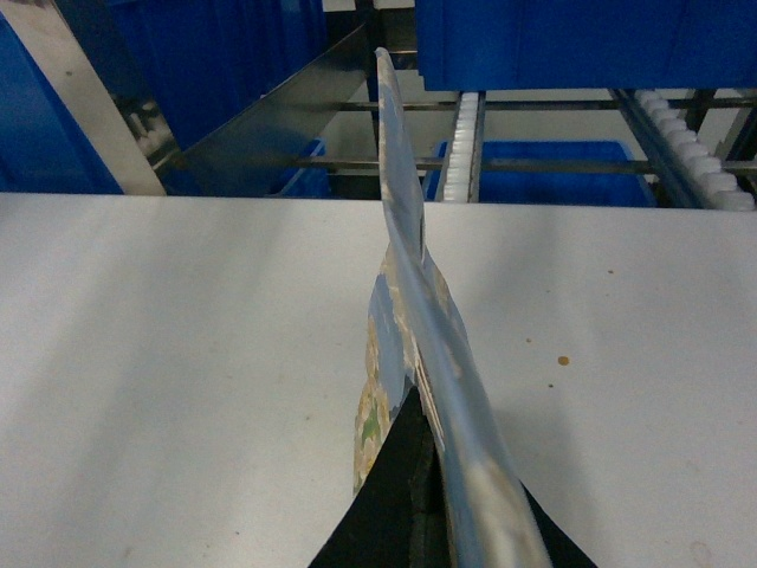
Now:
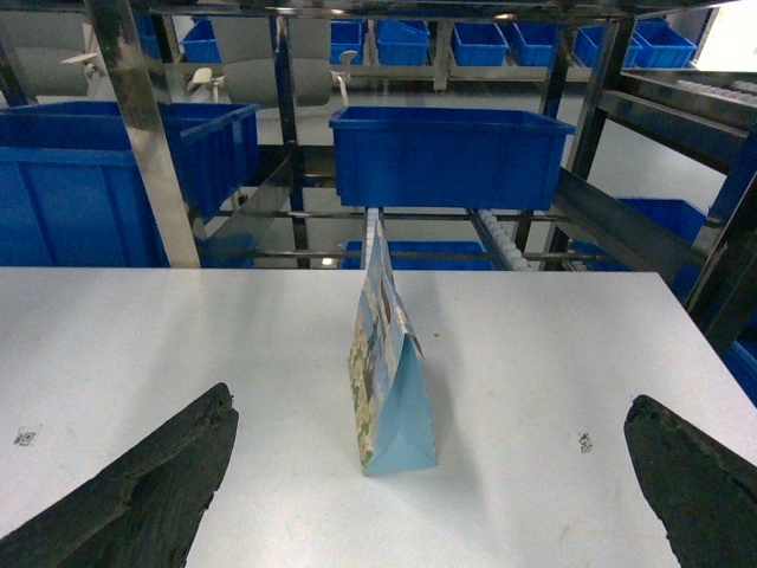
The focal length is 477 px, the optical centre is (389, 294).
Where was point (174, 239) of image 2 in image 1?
[109, 147]
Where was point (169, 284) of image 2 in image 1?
[110, 223]
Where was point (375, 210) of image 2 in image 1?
[473, 95]
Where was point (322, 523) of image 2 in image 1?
out of view
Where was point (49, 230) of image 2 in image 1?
out of view
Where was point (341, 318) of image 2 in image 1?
[369, 304]
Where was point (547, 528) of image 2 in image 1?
out of view
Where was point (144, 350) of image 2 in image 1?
[32, 348]
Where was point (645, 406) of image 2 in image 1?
on the gripper
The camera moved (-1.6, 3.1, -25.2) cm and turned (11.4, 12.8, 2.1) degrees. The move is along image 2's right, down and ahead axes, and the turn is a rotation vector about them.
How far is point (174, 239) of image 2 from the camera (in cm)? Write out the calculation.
Match in image 1: (109, 147)
Lens distortion: small
With the camera's turn undone = (109, 147) rotated by (-11.4, -12.8, -2.1) degrees = (-46, 243)
Shift in x = -46 − 174 = -220 px
Pixels from centre = -46 − 389 = -435 px
Depth = (focal length × move right − pixels from centre × move ahead) ÷ shift = (477 × (-1.6) − (-435) × (-25.2)) ÷ (-220) = (-763.2 − 10962) ÷ (-220) = -11725.2 ÷ (-220) = 53.3 cm
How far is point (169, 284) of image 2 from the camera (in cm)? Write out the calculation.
Match in image 1: (110, 223)
Lens distortion: small
With the camera's turn undone = (110, 223) rotated by (-11.4, -12.8, -2.1) degrees = (-55, 329)
Shift in x = -55 − 169 = -224 px
Pixels from centre = -55 − 389 = -444 px
Depth = (focal length × move right − pixels from centre × move ahead) ÷ shift = (477 × (-1.6) − (-444) × (-25.2)) ÷ (-224) = (-763.2 − 11188.8) ÷ (-224) = -11952 ÷ (-224) = 53.4 cm
